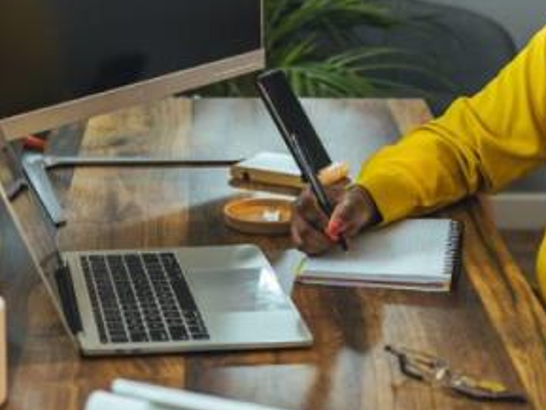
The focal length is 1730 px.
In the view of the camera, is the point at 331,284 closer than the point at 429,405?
No

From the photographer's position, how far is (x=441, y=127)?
6.82ft

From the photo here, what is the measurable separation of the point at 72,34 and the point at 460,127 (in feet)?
1.67

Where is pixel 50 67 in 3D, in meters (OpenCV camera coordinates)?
(-0.23, -0.14, 1.81)

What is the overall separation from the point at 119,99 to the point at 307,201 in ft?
0.82

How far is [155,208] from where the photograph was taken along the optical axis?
201 centimetres

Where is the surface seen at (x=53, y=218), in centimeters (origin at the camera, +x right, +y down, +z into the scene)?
(-21, 1, 169)

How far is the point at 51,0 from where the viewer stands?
1783 millimetres

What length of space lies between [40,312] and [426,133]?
0.64 m

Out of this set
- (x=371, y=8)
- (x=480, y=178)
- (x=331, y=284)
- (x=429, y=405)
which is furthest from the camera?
(x=371, y=8)

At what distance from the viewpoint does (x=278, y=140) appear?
7.80ft

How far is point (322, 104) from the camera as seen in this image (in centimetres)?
261

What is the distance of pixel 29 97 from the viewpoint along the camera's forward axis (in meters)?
1.78

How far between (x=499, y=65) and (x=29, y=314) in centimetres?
254

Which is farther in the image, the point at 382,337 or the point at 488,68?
the point at 488,68

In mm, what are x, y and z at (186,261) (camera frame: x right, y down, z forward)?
(-89, 58, 1760)

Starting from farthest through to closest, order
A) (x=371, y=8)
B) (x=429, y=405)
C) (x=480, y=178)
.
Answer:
1. (x=371, y=8)
2. (x=480, y=178)
3. (x=429, y=405)

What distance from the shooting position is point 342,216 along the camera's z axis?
1865mm

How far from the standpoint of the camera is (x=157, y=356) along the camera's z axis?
1.49 m

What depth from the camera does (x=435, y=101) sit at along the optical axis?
3.89 m

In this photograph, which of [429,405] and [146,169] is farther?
[146,169]

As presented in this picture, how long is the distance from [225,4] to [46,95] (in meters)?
0.36

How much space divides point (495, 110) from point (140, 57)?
0.44m
